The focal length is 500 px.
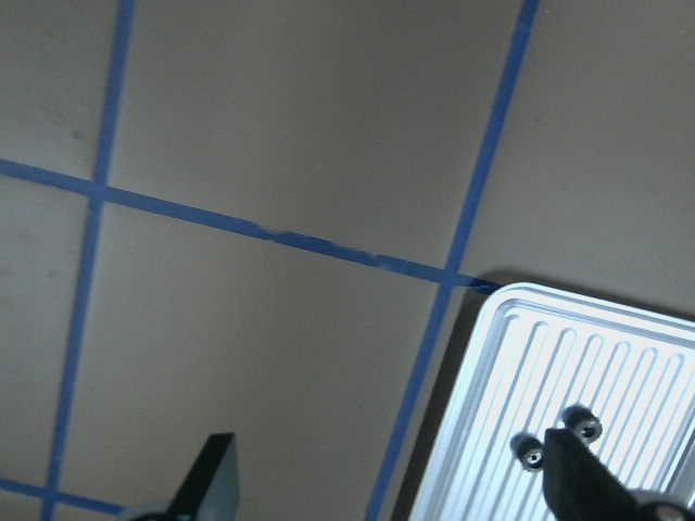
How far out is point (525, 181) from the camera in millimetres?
324

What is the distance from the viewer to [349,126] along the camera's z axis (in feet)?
1.040

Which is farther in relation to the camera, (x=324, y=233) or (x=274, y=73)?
(x=324, y=233)

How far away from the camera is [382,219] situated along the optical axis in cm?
33.1

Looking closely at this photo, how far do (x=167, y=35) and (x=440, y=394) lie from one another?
29.7cm

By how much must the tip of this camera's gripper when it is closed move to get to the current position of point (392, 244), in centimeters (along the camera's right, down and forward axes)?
(1.5, -6.8, 17.5)

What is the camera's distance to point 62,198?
1.080ft

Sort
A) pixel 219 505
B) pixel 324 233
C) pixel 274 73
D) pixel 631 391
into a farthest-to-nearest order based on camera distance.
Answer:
pixel 631 391
pixel 324 233
pixel 274 73
pixel 219 505

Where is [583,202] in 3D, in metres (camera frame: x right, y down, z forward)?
(0.150, -0.036, 0.327)

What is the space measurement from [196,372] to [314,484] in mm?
123

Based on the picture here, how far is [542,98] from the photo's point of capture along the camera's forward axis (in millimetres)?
312

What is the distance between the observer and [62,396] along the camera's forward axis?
363 mm

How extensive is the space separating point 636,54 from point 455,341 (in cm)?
21.4

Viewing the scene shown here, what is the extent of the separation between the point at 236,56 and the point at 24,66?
5.23 inches

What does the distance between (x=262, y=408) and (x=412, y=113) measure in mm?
230

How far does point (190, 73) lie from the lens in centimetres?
31.0

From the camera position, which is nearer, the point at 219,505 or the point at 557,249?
the point at 219,505

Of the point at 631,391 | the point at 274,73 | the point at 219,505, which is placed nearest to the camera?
the point at 219,505

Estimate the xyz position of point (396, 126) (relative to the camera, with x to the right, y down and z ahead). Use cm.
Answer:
(2.7, -8.2, 31.7)

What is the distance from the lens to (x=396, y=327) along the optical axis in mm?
348

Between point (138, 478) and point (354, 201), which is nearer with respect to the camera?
point (354, 201)

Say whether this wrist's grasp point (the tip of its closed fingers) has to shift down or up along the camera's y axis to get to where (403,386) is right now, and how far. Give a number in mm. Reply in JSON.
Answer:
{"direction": "down", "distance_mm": 33}

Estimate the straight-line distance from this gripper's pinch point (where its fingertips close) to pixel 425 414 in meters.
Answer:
0.215

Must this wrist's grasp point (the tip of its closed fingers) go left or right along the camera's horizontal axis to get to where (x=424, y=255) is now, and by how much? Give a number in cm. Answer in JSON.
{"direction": "right", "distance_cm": 3.6}

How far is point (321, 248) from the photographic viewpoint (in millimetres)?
335

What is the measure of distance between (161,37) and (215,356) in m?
0.211

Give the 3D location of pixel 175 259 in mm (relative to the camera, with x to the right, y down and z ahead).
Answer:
(-120, 2, 338)
